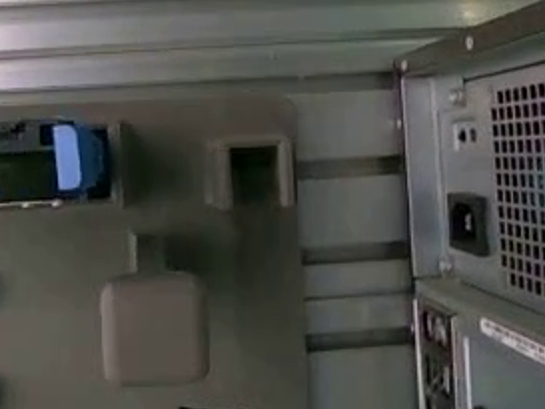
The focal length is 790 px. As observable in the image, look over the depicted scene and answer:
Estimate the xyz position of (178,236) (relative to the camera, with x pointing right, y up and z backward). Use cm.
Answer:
(-4.2, -1.4, -35.5)

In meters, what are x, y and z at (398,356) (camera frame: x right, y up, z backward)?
(0.056, -0.069, -0.380)

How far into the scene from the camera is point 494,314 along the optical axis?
29.3cm

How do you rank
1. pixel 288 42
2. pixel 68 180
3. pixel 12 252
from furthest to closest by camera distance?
1. pixel 288 42
2. pixel 12 252
3. pixel 68 180

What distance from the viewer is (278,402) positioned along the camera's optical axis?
36.7cm

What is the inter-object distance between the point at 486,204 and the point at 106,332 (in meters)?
0.17

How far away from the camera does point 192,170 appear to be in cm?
35.5

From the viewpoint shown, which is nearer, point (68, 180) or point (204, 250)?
point (68, 180)

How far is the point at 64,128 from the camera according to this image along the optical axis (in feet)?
0.63

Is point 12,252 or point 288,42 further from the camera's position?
point 288,42

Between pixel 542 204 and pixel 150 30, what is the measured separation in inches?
7.11

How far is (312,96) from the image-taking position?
1.205 feet

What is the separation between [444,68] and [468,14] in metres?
0.06

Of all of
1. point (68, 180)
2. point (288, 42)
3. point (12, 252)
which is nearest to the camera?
point (68, 180)

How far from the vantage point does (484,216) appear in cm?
32.5

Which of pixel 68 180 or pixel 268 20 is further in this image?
pixel 268 20

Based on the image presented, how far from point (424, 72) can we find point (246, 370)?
6.04 inches

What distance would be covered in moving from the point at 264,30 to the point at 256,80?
0.02 metres

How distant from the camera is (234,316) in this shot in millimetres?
362

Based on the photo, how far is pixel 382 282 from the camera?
0.38 metres

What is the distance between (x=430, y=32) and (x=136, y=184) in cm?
15.4

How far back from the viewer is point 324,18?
14.41 inches

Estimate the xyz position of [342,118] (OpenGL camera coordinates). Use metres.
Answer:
(0.032, 0.040, -0.370)
